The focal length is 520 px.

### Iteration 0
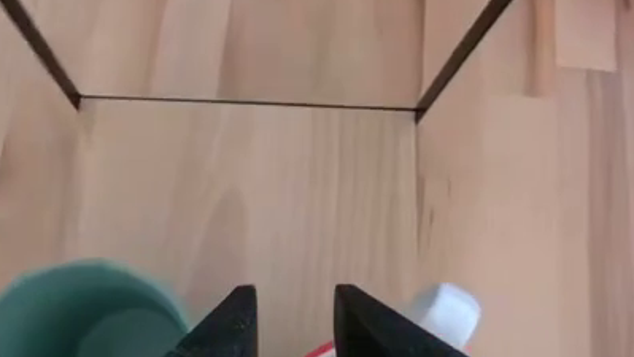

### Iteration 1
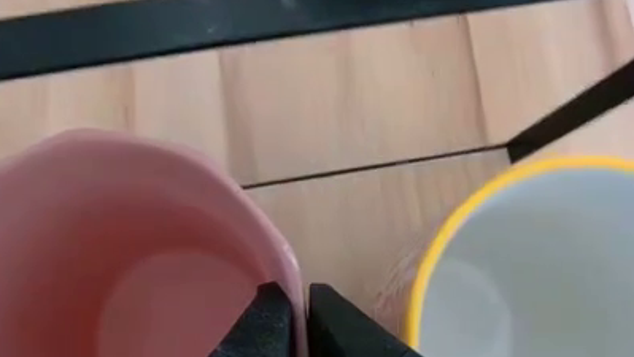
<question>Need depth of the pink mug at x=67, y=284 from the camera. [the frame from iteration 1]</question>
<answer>Around 132 millimeters.</answer>
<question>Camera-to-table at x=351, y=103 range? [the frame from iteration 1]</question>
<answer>I'd say 283 millimeters.</answer>
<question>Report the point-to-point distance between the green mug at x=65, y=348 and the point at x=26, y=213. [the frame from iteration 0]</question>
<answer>Roughly 120 millimeters.</answer>
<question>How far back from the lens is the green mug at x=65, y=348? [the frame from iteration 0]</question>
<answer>Its depth is about 232 millimeters.</answer>
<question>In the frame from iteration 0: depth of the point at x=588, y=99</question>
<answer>The point at x=588, y=99 sits about 384 millimeters away.</answer>
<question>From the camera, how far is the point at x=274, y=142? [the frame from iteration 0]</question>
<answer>The depth is 299 millimeters.</answer>
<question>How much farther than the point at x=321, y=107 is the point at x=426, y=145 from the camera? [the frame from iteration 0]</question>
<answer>Something like 50 millimeters.</answer>
